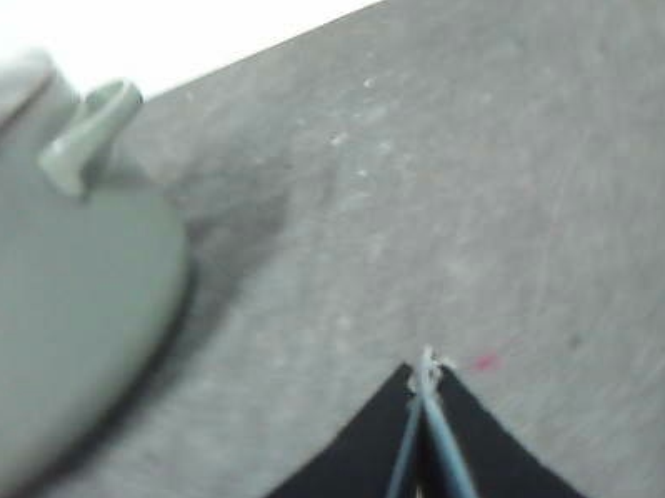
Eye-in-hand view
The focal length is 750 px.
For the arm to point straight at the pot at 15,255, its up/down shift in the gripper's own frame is 5 cm down.
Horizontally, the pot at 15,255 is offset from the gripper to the left.
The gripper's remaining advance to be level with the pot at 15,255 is 18 cm.
